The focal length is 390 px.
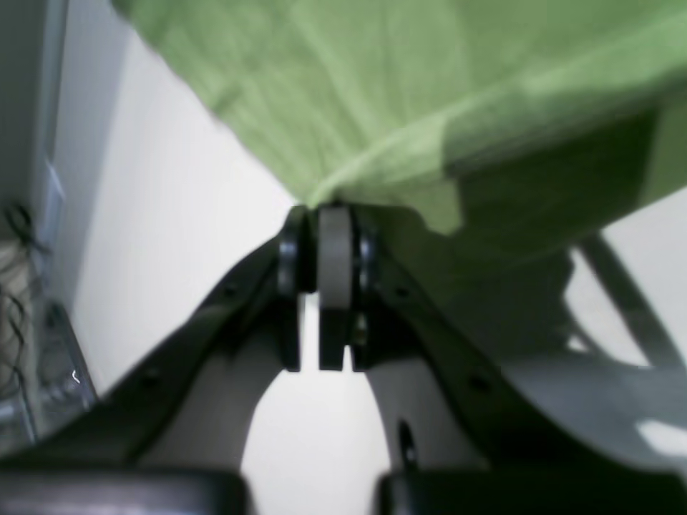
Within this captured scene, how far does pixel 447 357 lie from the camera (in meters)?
0.069

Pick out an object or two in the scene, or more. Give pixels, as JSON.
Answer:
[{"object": "T-shirt", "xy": [431, 86]}]

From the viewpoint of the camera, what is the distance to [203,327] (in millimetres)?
73

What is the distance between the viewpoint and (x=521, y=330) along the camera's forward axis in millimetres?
126

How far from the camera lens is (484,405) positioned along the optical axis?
59mm

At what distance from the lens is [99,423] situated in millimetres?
52

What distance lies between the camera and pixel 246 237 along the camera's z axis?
0.221m

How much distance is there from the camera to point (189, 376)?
61 millimetres

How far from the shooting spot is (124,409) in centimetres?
5.5
